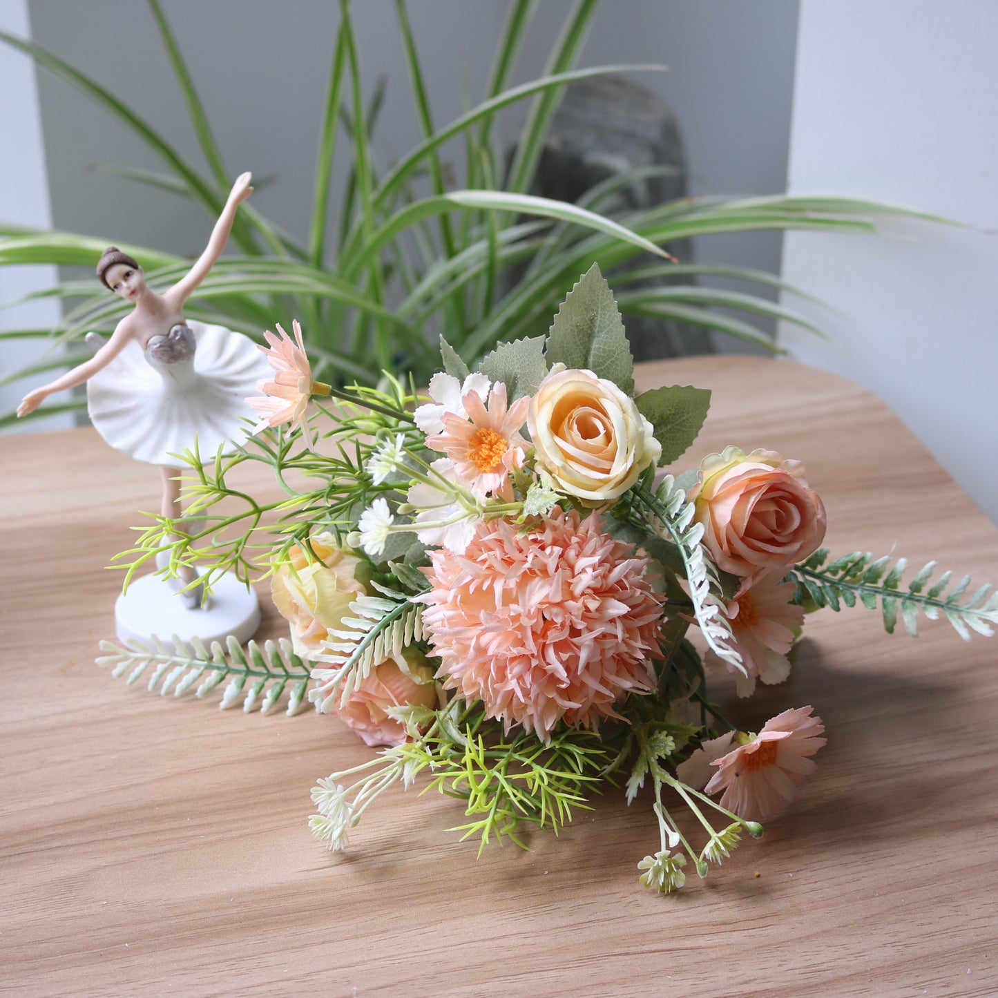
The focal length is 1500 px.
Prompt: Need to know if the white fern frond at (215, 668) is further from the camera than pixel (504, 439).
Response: yes

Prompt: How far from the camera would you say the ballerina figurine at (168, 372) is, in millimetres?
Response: approx. 486 millimetres

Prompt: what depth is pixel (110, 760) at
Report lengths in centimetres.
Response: approx. 47.8 centimetres

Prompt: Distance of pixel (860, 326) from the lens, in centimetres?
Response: approx. 72.4 centimetres

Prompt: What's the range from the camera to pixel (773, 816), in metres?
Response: approx. 0.453 metres

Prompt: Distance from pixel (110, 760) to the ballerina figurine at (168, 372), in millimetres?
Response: approx. 126 millimetres

